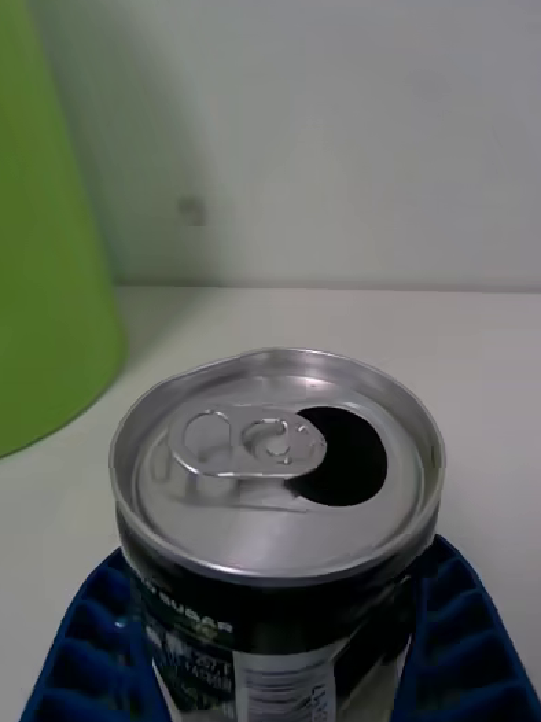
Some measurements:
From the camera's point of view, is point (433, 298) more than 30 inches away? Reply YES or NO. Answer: NO.
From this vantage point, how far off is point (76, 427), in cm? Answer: It's 25.7 centimeters away.
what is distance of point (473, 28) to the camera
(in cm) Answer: Roughly 24.3 centimeters.
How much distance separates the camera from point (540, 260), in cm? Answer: It's roughly 30.3 centimeters from the lens.
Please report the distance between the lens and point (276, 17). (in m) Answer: Estimated at 0.255 meters.
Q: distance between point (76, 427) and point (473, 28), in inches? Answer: That's roughly 10.3 inches.
